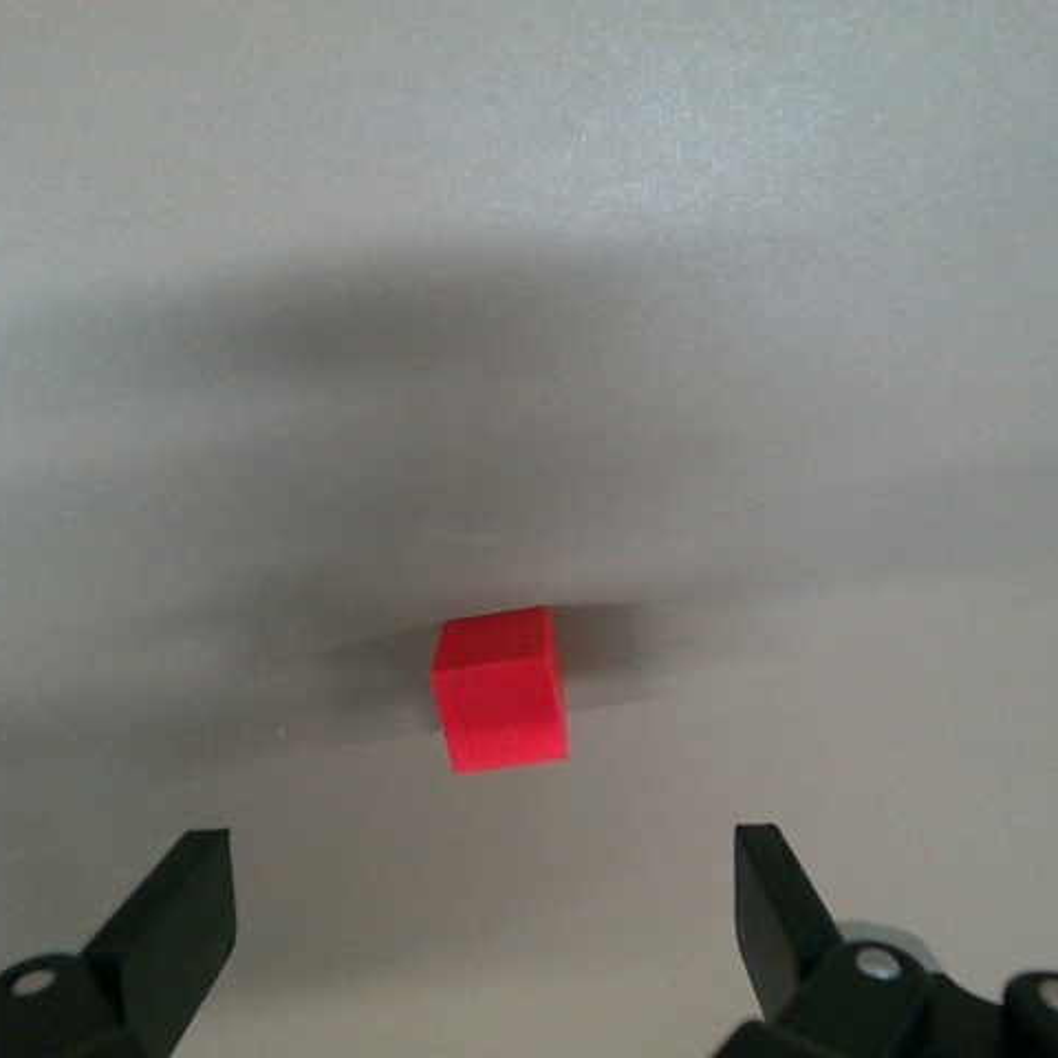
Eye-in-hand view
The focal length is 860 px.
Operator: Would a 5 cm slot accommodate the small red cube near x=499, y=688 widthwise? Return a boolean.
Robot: true
